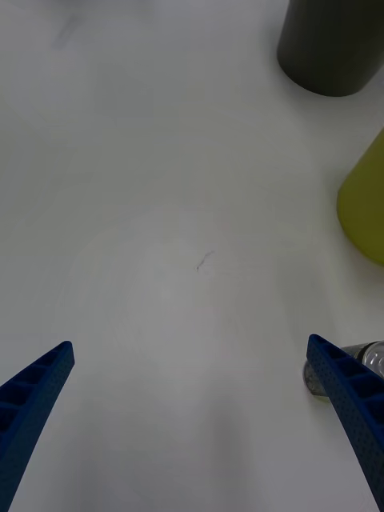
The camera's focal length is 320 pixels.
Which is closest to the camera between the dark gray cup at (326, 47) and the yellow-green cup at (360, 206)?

yellow-green cup

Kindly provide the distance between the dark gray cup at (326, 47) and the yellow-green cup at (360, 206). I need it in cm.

23.1

